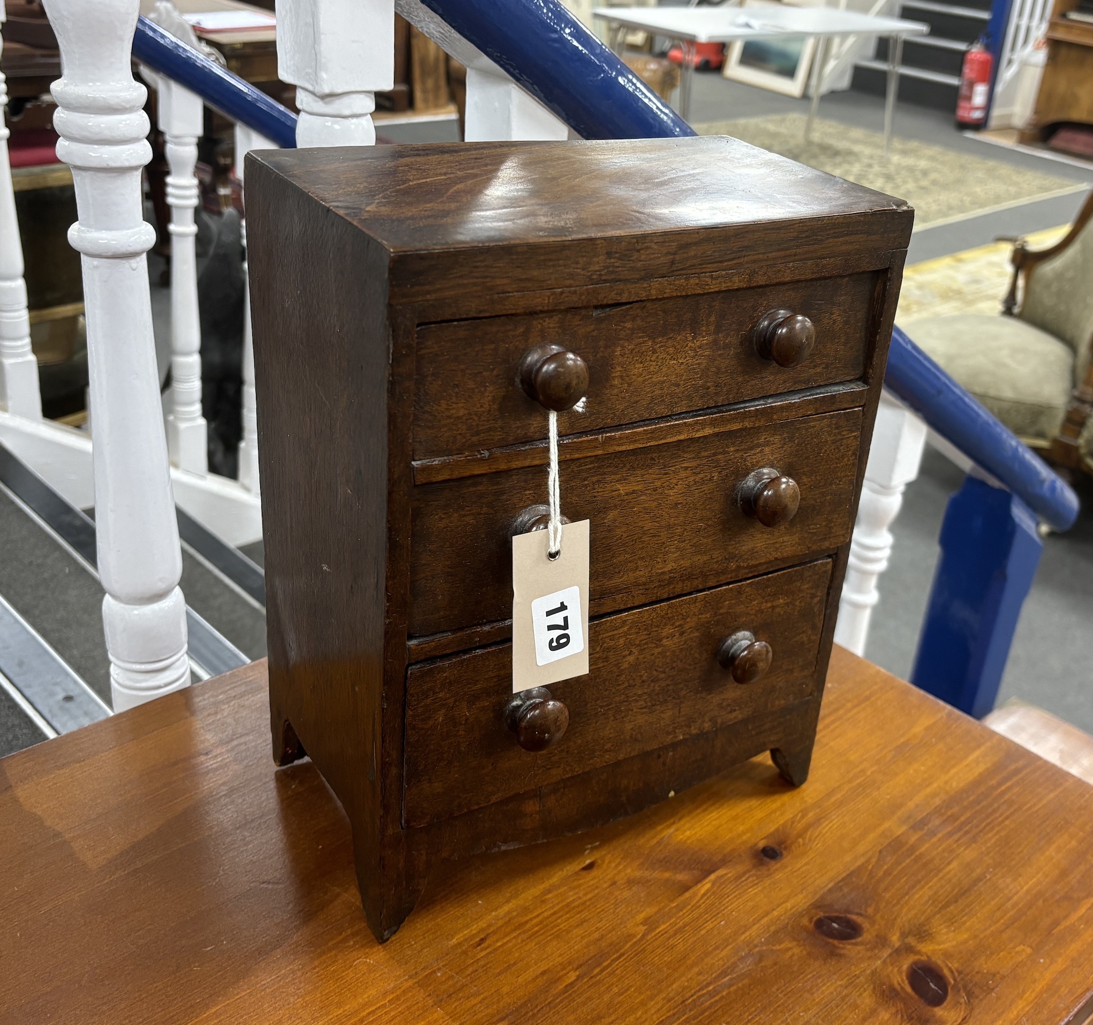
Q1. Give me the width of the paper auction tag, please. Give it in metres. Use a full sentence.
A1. A gripper closing on the paper auction tag needs an opening of about 0.041 meters.

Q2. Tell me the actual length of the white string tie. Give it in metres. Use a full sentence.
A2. Taking its longest dimension, the white string tie measures about 0.081 meters.

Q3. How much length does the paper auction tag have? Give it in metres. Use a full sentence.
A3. The maximum extent of the paper auction tag is roughly 0.091 meters.

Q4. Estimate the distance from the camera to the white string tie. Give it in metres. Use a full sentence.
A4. By my estimate, the white string tie is 0.909 meters from the camera.

